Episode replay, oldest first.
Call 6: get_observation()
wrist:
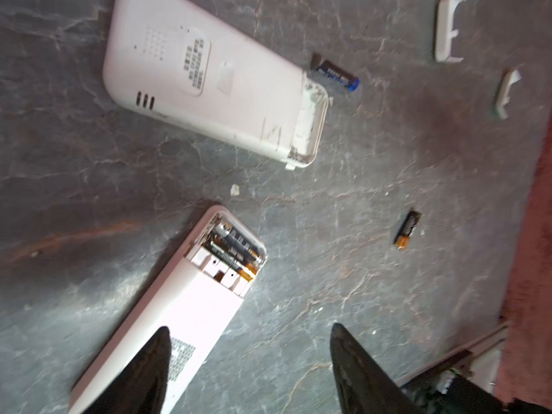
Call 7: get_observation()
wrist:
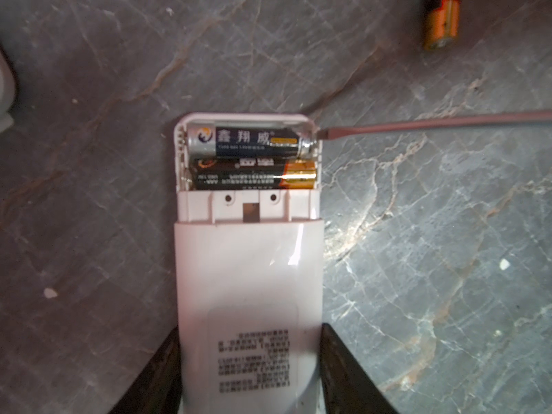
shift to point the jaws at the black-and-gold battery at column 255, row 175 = right 3 millimeters, up 60 millimeters
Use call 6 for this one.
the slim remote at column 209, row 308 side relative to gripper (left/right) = left
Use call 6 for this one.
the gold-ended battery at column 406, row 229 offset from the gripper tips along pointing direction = 151 millimeters
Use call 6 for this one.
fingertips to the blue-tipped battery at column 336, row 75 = right 65 millimeters, up 91 millimeters, forward 131 millimeters
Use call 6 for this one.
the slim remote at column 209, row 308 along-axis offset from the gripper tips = 39 millimeters
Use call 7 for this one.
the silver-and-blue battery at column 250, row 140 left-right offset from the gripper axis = right 1 millimeter
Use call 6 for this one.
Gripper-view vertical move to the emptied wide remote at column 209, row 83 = up
